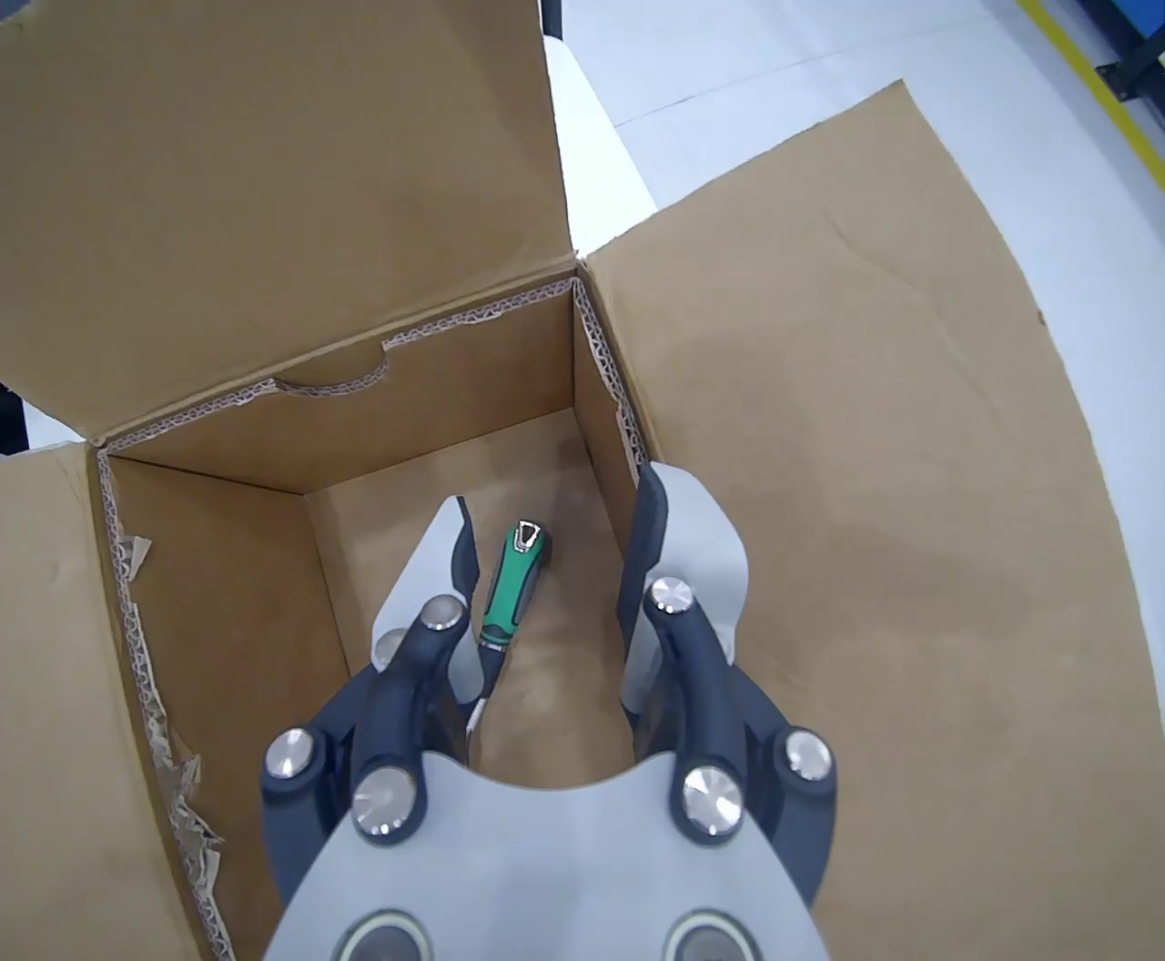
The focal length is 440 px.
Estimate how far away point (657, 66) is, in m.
1.135
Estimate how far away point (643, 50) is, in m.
1.145
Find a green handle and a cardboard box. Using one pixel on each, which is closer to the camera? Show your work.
Green handle: pixel (528, 545), depth: about 29.3 cm
Cardboard box: pixel (288, 268), depth: about 15.3 cm
Compare the depths: 15.3 < 29.3
Answer: cardboard box
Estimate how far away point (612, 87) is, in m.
1.118
